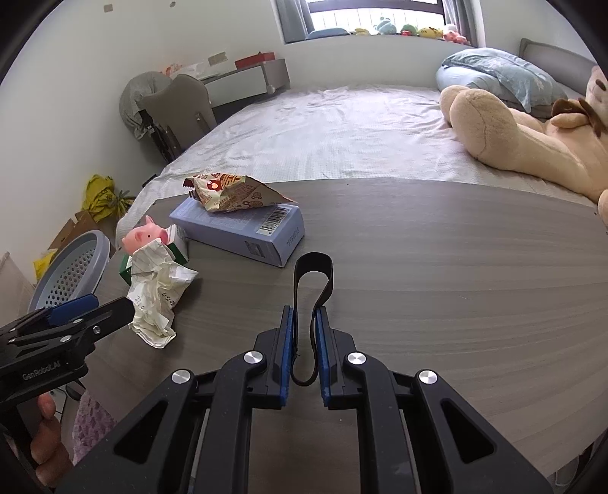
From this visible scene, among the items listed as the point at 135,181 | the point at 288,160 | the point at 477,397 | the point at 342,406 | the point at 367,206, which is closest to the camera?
the point at 342,406

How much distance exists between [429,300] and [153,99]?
1.506 m

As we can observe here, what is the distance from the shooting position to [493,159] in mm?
370

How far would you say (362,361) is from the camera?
73 millimetres

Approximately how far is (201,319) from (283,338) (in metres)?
0.112

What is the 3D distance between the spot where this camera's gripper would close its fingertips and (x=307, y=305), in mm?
34

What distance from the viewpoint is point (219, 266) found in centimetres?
20.7

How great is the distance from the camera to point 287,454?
0.316 ft

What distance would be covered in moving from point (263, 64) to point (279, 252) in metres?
1.345

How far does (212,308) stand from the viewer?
176mm

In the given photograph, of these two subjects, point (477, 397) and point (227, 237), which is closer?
point (477, 397)

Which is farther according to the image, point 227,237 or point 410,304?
point 227,237

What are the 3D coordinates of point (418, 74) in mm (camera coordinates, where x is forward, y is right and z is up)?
(1088, 778, 1221)

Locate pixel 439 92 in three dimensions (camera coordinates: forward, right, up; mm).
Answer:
(986, 828, 992)

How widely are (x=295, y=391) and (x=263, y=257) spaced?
0.109 m

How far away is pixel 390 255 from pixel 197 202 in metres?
0.203

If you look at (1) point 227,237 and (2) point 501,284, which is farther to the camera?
(1) point 227,237

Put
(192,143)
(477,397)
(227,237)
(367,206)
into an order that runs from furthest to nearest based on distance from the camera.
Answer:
(192,143) > (367,206) > (227,237) > (477,397)

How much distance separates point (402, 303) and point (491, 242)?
111mm

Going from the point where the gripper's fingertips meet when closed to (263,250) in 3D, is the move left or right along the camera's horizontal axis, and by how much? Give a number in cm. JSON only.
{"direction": "left", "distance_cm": 3.3}

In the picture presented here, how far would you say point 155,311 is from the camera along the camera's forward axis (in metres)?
0.146

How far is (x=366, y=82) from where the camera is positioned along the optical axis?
1.252m

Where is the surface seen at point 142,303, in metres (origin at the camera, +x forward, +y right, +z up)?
(0.148, -0.127, -0.039)

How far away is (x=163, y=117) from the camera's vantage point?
3.422 ft

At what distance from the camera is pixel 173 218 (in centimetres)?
22.9

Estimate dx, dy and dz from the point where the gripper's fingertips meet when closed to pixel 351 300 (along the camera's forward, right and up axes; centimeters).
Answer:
(3.0, 3.2, 0.4)

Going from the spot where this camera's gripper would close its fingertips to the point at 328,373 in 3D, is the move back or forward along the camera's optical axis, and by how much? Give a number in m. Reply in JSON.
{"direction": "back", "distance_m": 0.059}
